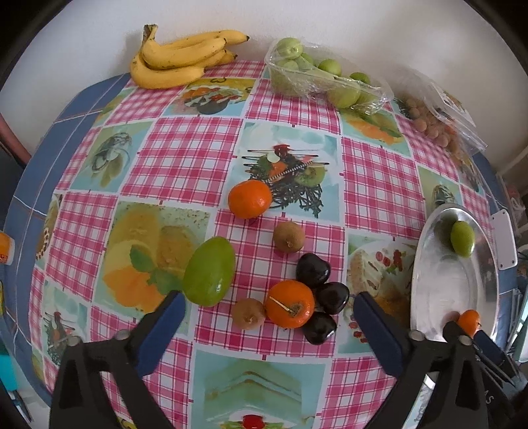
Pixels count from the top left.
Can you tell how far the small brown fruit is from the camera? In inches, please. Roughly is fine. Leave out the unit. 5
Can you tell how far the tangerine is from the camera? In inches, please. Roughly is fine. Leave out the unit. 5
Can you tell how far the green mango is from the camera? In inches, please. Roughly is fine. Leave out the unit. 5
